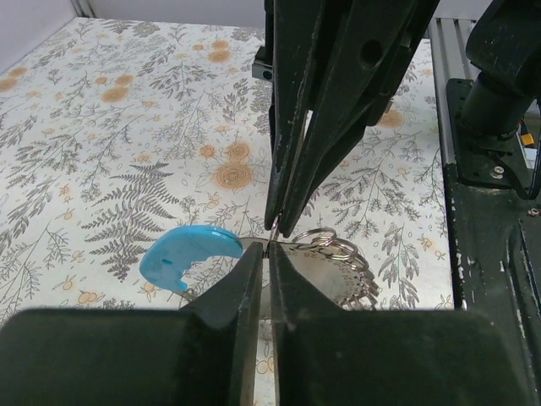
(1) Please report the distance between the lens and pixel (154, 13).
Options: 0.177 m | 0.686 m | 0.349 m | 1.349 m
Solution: 0.686 m
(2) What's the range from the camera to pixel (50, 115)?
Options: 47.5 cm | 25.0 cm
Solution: 47.5 cm
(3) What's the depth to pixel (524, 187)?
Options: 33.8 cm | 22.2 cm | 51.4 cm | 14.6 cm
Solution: 33.8 cm
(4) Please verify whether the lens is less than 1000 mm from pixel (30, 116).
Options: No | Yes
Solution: Yes
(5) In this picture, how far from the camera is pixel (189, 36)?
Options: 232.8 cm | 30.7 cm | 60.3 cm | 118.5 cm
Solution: 60.3 cm
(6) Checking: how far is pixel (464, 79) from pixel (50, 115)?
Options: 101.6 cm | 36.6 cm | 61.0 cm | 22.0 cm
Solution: 61.0 cm
